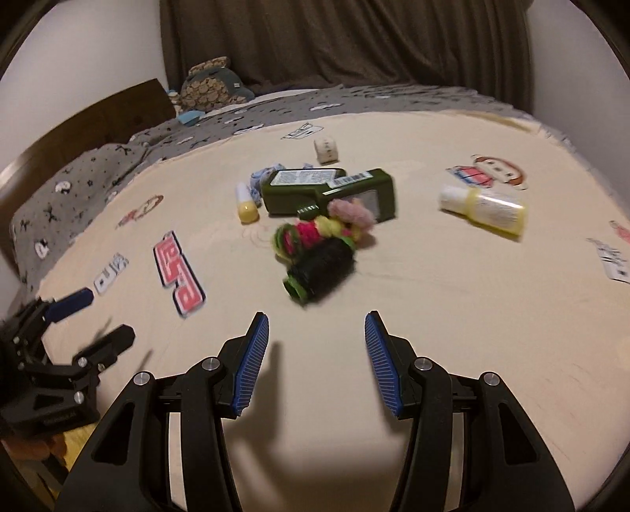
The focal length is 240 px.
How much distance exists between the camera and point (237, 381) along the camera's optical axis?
0.070 meters

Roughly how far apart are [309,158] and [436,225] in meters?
0.219

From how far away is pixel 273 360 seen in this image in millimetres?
133

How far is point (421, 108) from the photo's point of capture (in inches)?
18.16

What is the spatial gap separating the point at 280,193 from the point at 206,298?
4.55 inches

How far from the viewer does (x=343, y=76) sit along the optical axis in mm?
1131

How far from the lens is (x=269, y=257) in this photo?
0.198m

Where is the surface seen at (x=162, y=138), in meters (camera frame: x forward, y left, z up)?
(0.942, 0.773, 0.608)

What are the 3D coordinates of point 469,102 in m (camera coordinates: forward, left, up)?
(0.493, -0.459, 0.461)

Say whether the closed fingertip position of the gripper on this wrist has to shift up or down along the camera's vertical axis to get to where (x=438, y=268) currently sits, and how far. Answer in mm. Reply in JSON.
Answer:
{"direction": "up", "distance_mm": 29}

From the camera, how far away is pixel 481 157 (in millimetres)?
259

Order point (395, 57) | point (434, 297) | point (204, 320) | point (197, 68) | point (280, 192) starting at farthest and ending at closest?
1. point (197, 68)
2. point (395, 57)
3. point (280, 192)
4. point (204, 320)
5. point (434, 297)

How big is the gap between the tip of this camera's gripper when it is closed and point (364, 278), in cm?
5.2

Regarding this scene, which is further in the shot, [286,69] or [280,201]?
[286,69]

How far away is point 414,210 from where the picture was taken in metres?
0.203

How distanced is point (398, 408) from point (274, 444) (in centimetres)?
7.7

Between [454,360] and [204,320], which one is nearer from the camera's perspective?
[454,360]

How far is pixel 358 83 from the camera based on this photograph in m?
1.115

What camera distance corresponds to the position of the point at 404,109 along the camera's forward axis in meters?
0.461

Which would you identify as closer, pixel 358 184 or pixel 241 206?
pixel 358 184

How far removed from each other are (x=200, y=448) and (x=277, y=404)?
7.9 cm

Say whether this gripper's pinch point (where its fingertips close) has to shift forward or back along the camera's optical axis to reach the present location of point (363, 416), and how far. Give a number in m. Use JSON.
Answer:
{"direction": "back", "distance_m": 0.029}

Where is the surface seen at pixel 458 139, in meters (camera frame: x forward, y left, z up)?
(0.308, -0.235, 0.194)

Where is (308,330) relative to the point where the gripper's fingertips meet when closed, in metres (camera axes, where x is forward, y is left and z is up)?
(0.014, 0.005, -0.007)

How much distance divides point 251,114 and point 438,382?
981 mm

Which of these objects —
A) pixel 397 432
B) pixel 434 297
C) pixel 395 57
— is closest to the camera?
pixel 397 432

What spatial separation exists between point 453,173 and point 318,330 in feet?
0.776
